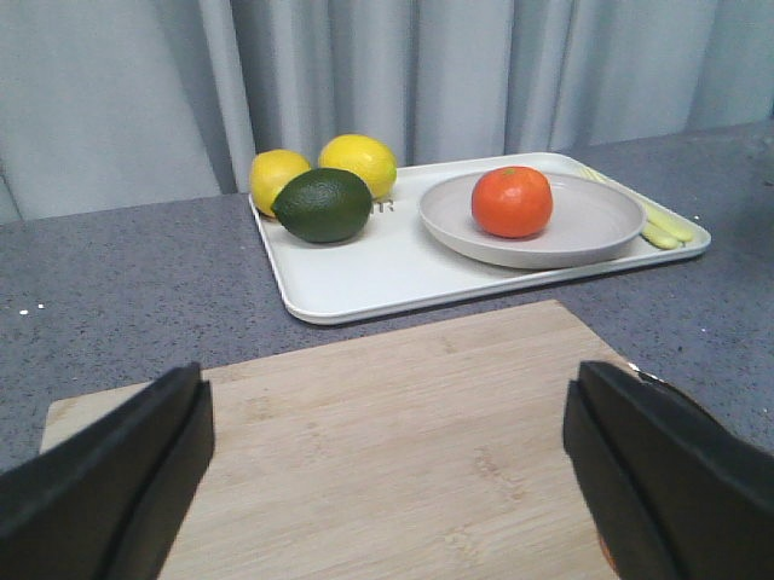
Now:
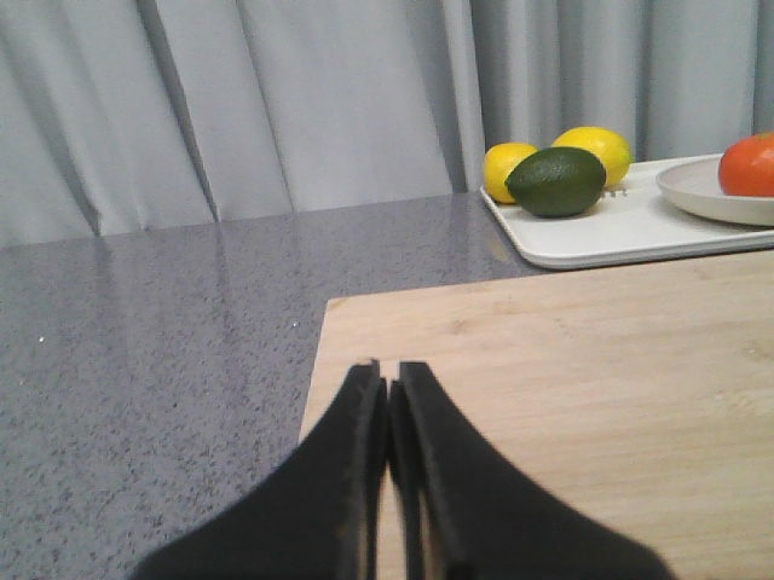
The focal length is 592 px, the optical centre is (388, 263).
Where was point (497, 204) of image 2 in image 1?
[266, 221]
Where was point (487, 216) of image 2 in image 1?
[255, 238]
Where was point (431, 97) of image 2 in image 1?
[188, 88]
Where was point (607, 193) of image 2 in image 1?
[376, 206]
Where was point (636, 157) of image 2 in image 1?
[406, 155]
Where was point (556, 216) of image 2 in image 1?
[325, 243]
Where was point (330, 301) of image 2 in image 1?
[53, 406]
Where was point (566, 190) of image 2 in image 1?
[333, 222]
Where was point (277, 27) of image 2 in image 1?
out of view
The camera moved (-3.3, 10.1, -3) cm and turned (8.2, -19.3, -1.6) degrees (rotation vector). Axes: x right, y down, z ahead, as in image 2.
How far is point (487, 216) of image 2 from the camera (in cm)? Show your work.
Same point in image 1: (255, 238)
Lens distortion: small
Without the rotation = (255, 238) rotated by (-8.2, 19.3, 1.6) degrees = (457, 323)
Parallax in y = 323 − 216 = 107 px
Pixels from centre = 323 − 263 = 60 px
Depth = (focal length × move down − pixels from centre × move ahead) ÷ parallax = (592 × 10.1 − 60 × (-3)) ÷ 107 = (5979.2 − (-180)) ÷ 107 = 6159.2 ÷ 107 = 57.6 cm
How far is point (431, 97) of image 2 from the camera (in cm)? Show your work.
Same point in image 1: (188, 88)
Lens distortion: small
Without the rotation = (188, 88) rotated by (-8.2, 19.3, 1.6) degrees = (401, 182)
Parallax in y = 182 − 97 = 85 px
Pixels from centre = 182 − 263 = -81 px
Depth = (focal length × move down − pixels from centre × move ahead) ÷ parallax = (592 × 10.1 − (-81) × (-3)) ÷ 85 = (5979.2 − 243) ÷ 85 = 5736.2 ÷ 85 = 67.5 cm
